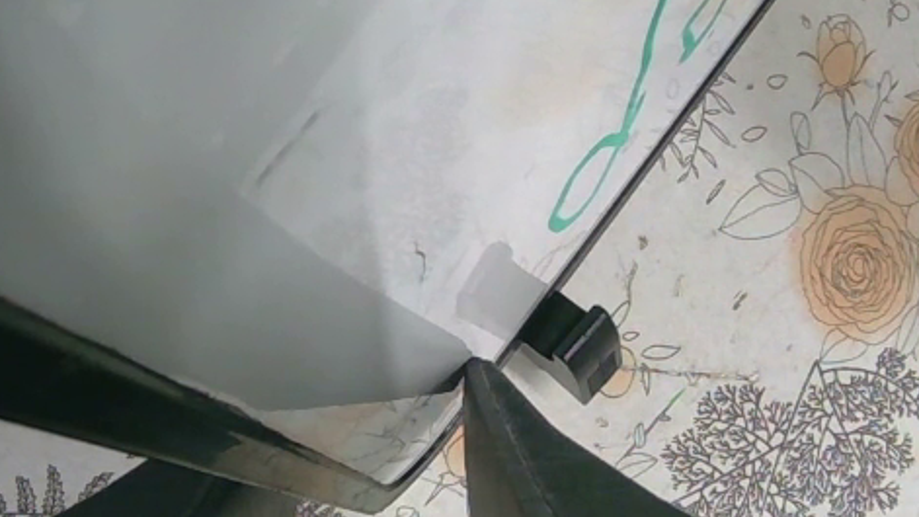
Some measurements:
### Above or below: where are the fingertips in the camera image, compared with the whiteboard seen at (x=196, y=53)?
Below

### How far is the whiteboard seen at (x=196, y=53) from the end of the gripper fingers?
About 10.8 cm

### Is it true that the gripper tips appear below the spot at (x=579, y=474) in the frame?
No

